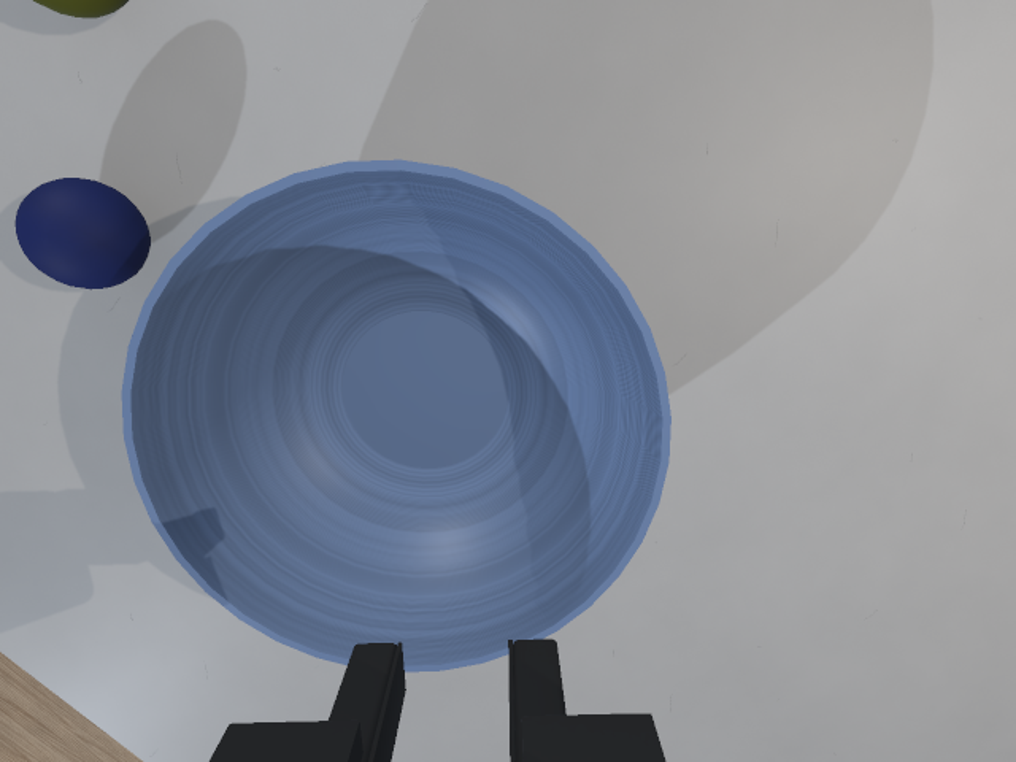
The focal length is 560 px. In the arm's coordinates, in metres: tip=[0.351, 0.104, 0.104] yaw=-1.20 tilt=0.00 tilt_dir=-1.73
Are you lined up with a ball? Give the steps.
Ball: pixel (83, 234)
Where the gripper would land: (483, 393)
Offset right in the image ≈ -0.143 m
Offset up in the image ≈ 0.076 m
Image right, in the arm's axes = (cos(yaw), sin(yaw)) = (cos(-1.20), sin(-1.20)) = (0.362, -0.932)
Image up, in the arm's axes = (-sin(yaw), cos(yaw)) = (0.932, 0.362)
Move = offset right × image right + offset up × image up = -0.143 × (0.362, -0.932) + 0.076 × (0.932, 0.362) = (0.019, 0.161) m
Goal = tip + move = (0.351, 0.104) + (0.019, 0.161) = (0.370, 0.265) m
Distance to move = √(0.019² + 0.161²) = 0.162 m
Lined up (within 0.02 m)? 0.162 ≥ 0.02, so no
